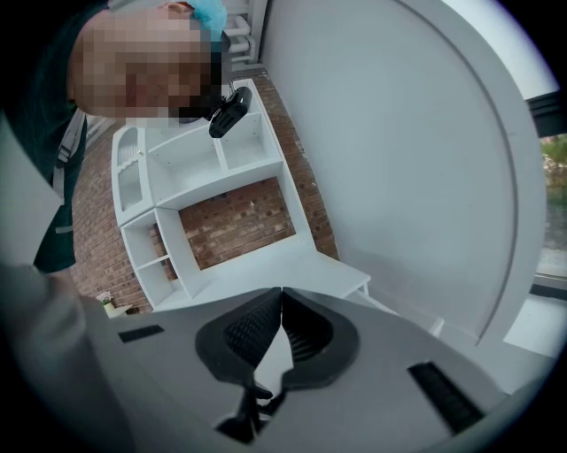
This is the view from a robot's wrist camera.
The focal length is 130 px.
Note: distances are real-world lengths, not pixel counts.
| Euclidean distance pixel (x=299, y=188) to pixel (x=234, y=189) | 0.464 meters |
| greater camera distance (pixel (x=395, y=258), pixel (x=299, y=188)) | Pixel (x=299, y=188) |
| pixel (x=342, y=162) distance to camera | 0.676 meters |
| nearest to cam (pixel (x=322, y=207)|pixel (x=321, y=280)) | Pixel (x=321, y=280) |
| sensor-to-pixel (x=234, y=189) distance | 0.872 meters |
| depth to pixel (x=289, y=234) | 0.960 meters |
